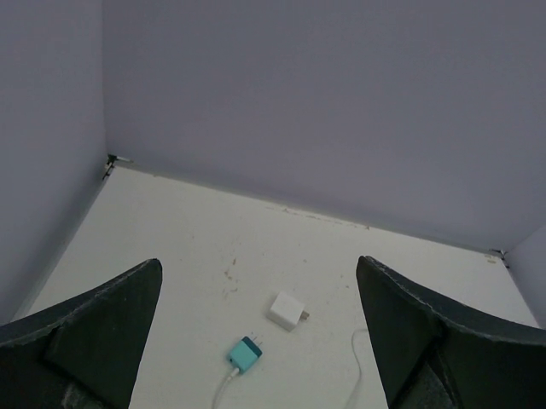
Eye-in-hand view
What's the distance to the point at (256, 207) from the camera position (cm)?
~81.9 centimeters.
How far is it from the point at (141, 59) over to the point at (246, 227) (cm)?
~40.7 centimeters.
delta depth the point at (275, 113) vs the point at (12, 183) (cm)?
~25.7 centimeters.
